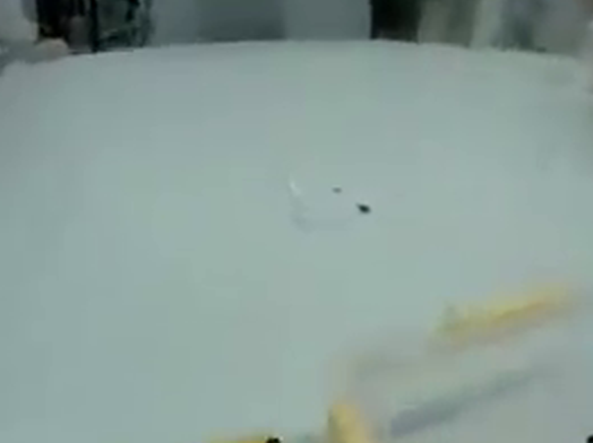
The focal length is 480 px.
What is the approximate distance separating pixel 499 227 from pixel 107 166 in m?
0.367

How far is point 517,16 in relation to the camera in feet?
5.026

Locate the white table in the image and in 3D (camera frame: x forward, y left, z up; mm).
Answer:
[62,263], at (324, 176, -30)

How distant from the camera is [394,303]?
0.293 metres

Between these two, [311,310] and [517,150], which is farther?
[517,150]

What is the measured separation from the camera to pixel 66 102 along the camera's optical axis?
60.6cm

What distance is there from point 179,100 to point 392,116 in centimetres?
27.4

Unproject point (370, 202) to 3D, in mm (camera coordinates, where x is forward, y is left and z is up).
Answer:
(394, -61, 16)

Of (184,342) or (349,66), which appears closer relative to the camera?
(184,342)

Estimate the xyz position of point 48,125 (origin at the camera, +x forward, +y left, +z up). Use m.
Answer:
(0.541, 0.321, 0.114)

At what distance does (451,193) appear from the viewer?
408 mm

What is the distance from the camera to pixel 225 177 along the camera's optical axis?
429 mm

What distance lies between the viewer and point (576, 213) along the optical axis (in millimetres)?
385

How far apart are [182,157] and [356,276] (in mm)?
235

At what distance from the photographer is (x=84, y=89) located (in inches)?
25.73

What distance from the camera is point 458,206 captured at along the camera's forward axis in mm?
391

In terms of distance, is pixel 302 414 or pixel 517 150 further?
pixel 517 150

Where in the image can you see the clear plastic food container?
[526, 417]

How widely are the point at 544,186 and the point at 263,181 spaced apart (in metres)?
0.270
